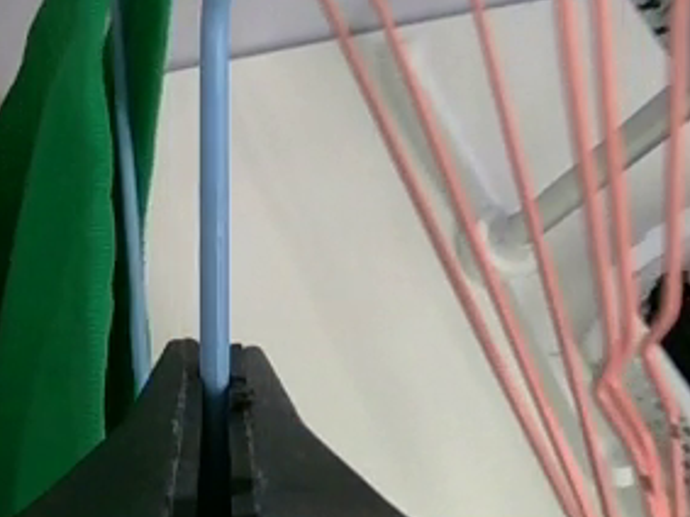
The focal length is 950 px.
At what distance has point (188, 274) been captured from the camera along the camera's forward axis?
0.633 m

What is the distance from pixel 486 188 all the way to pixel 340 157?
113mm

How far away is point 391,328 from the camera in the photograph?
0.678m

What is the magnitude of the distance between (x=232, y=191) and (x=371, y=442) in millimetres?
198

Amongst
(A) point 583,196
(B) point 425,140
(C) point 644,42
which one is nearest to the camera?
(A) point 583,196

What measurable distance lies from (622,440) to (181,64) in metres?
0.414

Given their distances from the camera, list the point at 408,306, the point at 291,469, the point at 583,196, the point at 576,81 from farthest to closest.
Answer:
1. the point at 576,81
2. the point at 408,306
3. the point at 583,196
4. the point at 291,469

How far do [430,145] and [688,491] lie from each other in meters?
0.307

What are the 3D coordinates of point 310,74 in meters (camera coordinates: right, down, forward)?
(-0.028, -0.145, 0.746)

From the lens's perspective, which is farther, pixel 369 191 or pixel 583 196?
pixel 369 191

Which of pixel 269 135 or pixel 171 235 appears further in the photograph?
pixel 269 135

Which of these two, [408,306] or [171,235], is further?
[408,306]

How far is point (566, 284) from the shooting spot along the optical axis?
744 millimetres

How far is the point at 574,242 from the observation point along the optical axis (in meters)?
0.767

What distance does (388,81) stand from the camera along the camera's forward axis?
0.773m

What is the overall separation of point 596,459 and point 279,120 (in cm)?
32.9

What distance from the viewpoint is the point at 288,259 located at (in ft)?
2.190

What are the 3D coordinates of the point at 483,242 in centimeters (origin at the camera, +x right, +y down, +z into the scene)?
(10.0, -1.2, 71.0)

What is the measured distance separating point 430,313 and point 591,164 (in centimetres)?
15.6

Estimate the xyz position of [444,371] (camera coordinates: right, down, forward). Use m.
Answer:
(0.068, 0.079, 0.681)

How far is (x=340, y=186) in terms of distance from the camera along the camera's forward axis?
71.2 centimetres

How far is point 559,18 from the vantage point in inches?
33.90

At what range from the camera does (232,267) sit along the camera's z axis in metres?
0.649
